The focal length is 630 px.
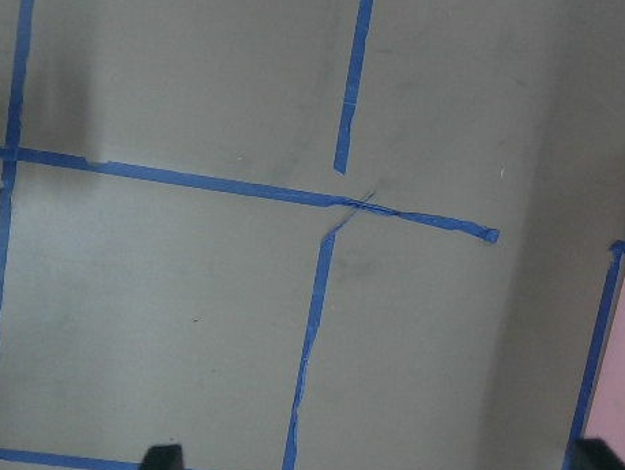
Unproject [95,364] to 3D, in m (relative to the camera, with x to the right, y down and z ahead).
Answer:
(-0.167, 0.100, 0.493)

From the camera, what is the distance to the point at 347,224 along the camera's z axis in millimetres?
489

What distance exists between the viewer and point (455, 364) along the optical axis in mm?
512

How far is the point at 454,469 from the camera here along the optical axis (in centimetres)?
52.5

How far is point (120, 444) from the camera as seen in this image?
1.653 ft

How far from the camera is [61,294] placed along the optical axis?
1.586 feet

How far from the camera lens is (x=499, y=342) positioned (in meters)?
0.512

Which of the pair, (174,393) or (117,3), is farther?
(174,393)

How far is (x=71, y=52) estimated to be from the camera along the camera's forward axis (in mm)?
458

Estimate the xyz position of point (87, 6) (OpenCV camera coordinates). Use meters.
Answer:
(-0.161, -0.164, 0.454)

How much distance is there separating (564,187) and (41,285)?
0.411m

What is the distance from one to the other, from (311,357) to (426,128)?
0.201 meters

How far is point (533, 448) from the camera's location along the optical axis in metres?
0.527

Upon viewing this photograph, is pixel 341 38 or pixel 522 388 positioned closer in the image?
pixel 341 38

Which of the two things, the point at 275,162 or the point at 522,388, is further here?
the point at 522,388

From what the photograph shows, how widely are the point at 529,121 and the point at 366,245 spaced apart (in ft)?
0.519

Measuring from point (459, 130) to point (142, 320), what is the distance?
28.5 cm

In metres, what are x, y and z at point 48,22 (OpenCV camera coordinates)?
(-0.189, -0.152, 0.454)

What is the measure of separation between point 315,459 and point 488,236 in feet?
0.747

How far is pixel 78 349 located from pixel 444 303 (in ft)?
0.944

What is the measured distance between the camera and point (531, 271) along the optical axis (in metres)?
0.505
